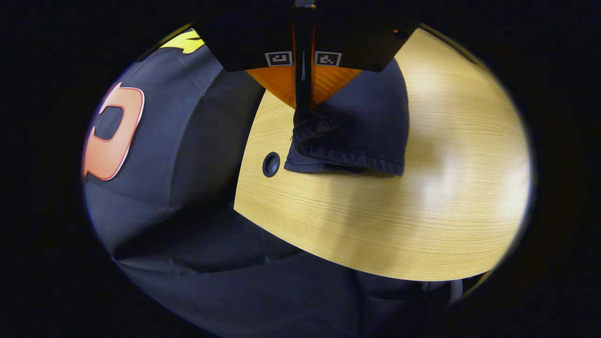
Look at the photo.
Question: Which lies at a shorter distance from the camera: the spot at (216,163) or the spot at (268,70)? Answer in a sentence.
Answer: The closer one is the spot at (268,70).

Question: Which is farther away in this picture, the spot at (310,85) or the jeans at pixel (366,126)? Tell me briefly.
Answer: Looks like the jeans at pixel (366,126).

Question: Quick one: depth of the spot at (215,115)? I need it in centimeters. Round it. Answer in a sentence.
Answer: Its depth is about 35 cm.

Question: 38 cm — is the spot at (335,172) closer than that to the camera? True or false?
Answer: True.

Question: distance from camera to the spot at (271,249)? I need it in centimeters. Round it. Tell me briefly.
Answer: Looks like 49 cm.

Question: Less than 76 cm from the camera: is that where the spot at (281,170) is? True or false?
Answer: True.

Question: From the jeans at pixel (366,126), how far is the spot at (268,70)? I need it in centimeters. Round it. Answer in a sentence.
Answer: That's roughly 15 cm.

